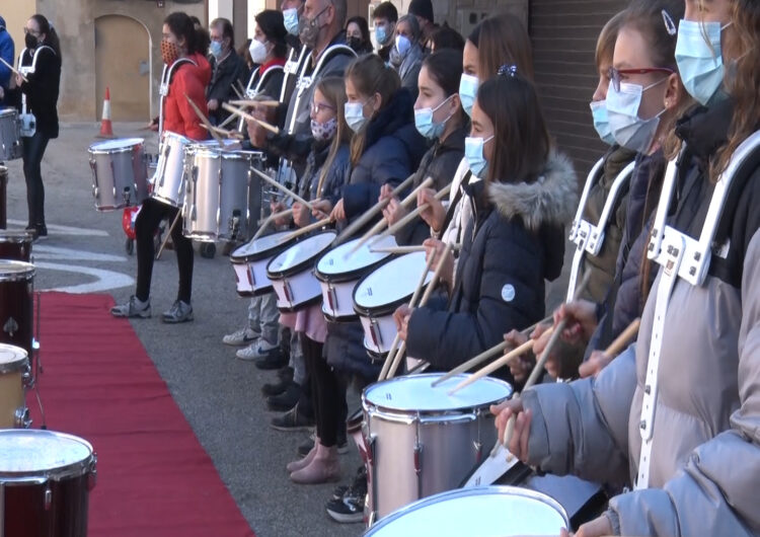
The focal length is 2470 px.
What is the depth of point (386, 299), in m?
8.695
